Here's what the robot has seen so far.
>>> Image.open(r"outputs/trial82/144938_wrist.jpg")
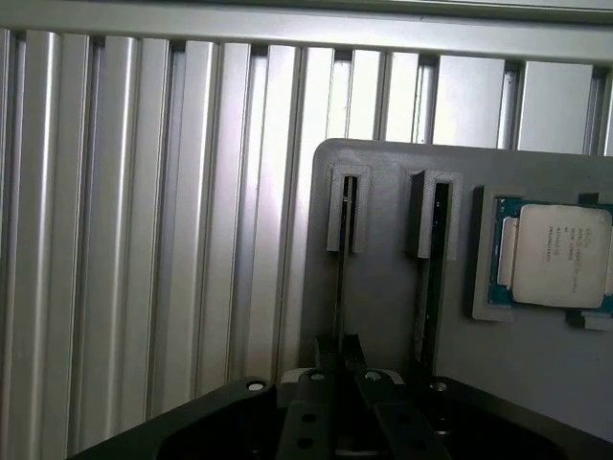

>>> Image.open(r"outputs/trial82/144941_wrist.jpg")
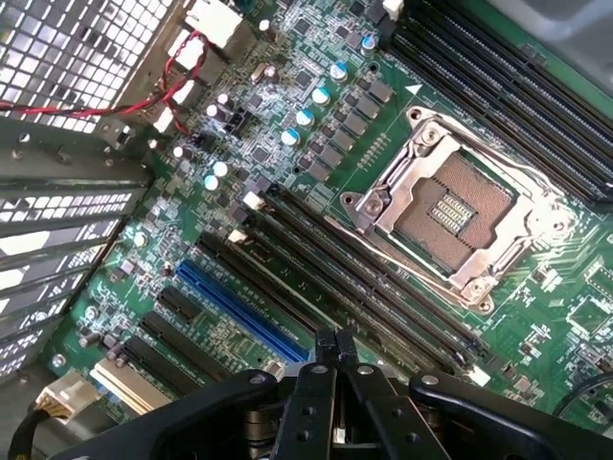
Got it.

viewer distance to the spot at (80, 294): 9 in
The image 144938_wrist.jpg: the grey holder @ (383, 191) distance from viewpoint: 7 in
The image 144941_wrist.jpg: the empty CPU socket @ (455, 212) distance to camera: 8 in
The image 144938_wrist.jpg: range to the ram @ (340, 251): 6 in
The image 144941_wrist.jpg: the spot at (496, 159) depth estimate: 8 in
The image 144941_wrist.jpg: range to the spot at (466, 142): 8 in
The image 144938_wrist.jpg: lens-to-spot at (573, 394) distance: 7 in
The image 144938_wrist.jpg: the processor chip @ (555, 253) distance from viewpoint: 6 in
